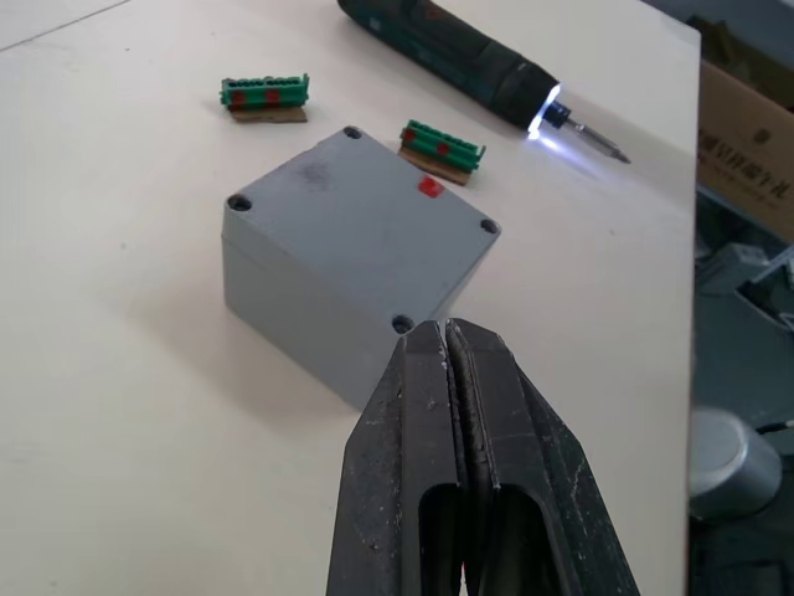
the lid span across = 3.0 inches.
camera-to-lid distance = 7.0 inches.
